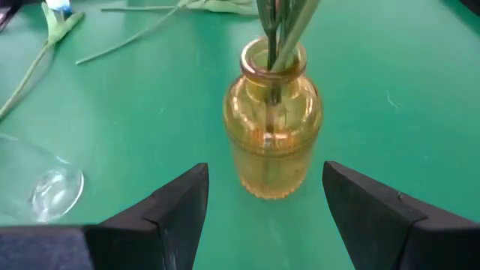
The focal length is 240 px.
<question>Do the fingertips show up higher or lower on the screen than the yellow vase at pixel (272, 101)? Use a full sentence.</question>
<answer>The fingertips are lower in the shot.</answer>
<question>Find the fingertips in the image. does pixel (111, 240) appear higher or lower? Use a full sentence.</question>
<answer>In the image, pixel (111, 240) appears lower than the fingertips.</answer>
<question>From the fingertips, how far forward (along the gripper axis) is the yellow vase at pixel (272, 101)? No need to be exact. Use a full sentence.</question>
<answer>For the fingertips to be even with the yellow vase at pixel (272, 101), the arm must advance 4 cm.</answer>
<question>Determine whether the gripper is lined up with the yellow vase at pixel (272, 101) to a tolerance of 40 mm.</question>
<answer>Yep.</answer>
